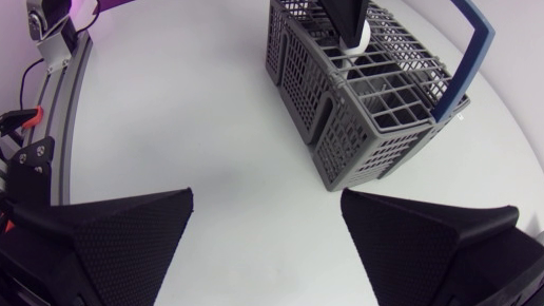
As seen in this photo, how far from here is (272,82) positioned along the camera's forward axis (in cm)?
32.8

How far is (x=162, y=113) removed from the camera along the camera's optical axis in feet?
0.944

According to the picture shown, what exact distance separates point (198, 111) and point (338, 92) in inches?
7.30

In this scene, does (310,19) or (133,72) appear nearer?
(310,19)

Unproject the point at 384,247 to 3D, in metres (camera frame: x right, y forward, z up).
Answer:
(0.039, 0.073, -0.034)

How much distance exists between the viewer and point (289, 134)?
0.943 feet

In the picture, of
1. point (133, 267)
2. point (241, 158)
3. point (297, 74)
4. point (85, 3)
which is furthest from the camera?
point (85, 3)

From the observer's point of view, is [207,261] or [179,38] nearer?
[207,261]

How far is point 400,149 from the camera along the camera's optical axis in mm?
194

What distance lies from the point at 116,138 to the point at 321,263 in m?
0.282

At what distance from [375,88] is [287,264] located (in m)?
0.179

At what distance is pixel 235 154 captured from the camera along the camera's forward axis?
0.268 metres

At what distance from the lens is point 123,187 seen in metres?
0.234

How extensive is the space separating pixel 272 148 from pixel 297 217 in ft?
0.279

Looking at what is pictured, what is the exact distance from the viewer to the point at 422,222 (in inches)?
2.18

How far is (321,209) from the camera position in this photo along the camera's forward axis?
24.4 cm

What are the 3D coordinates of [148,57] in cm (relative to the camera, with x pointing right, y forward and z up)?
(-20.9, 34.1, 15.7)

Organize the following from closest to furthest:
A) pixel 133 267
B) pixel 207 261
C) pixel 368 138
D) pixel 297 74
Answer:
pixel 133 267, pixel 368 138, pixel 207 261, pixel 297 74

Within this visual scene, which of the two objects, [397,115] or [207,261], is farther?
[207,261]

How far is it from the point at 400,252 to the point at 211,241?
0.631ft

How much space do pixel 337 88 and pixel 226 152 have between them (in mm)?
147

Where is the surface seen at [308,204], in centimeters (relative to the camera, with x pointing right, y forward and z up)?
(3.8, 24.7, -5.4)

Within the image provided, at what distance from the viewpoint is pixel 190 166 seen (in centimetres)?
25.6
